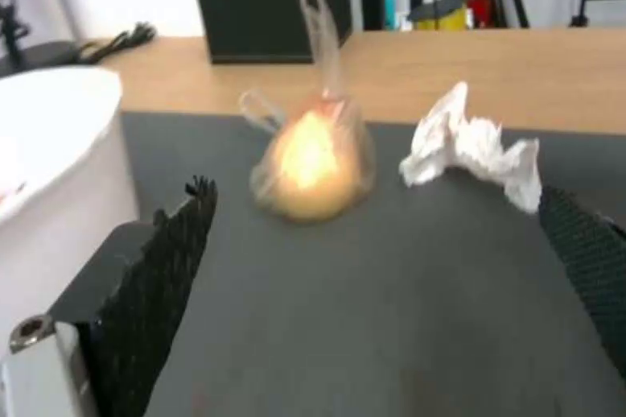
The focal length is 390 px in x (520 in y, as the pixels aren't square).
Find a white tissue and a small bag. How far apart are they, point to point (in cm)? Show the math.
White tissue: pixel (449, 139), depth ≈ 32.9 cm
Small bag: pixel (315, 169), depth ≈ 29.8 cm
Offset in the image plane ≈ 11.2 cm
Depth offset = 32.9 − 29.8 = 3.1 cm
Straight-line distance = √(offset in the image plane² + depth offset²) = √(11.2² + 3.1²) = 11.6 cm
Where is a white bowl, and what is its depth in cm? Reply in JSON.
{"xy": [52, 133], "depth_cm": 34.1}
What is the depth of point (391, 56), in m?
0.543
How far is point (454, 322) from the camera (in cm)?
24.0
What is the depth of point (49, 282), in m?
0.229
